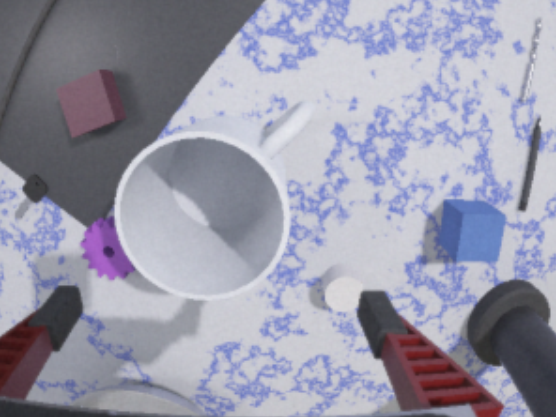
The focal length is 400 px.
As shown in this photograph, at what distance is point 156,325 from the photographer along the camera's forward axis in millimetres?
345

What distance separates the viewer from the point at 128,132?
29.2 centimetres

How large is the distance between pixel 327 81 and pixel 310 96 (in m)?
0.02

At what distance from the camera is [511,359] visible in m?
0.28

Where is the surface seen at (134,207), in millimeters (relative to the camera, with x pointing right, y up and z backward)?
(-83, 2, -221)

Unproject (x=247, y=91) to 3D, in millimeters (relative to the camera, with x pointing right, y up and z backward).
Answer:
(-22, 87, -286)

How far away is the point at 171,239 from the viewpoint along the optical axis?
259mm

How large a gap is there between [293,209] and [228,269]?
0.299ft

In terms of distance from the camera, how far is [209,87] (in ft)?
0.93

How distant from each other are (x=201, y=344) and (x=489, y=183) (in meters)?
0.29

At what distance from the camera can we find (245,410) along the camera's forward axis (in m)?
0.38

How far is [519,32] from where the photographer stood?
267 millimetres

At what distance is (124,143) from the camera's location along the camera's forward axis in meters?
0.29
